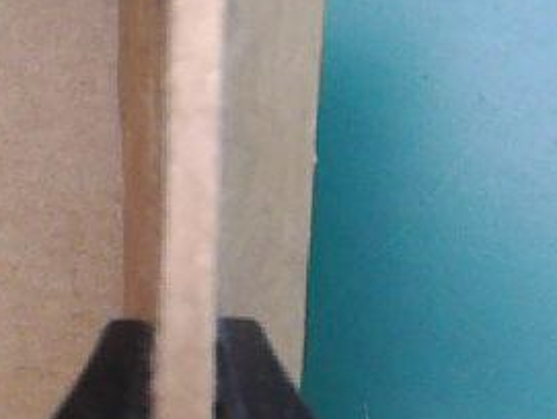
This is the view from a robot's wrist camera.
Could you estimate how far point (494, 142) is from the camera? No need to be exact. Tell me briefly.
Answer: Roughly 29 centimeters.
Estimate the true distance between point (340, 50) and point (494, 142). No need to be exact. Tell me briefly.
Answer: It's about 5 centimeters.
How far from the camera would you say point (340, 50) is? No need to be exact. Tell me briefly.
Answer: The depth is 30 centimeters.
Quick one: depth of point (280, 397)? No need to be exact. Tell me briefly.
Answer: Around 10 centimeters.
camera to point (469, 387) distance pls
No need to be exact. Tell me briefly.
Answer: I'd estimate 29 centimeters.
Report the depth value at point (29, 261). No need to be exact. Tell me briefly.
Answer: Roughly 21 centimeters.
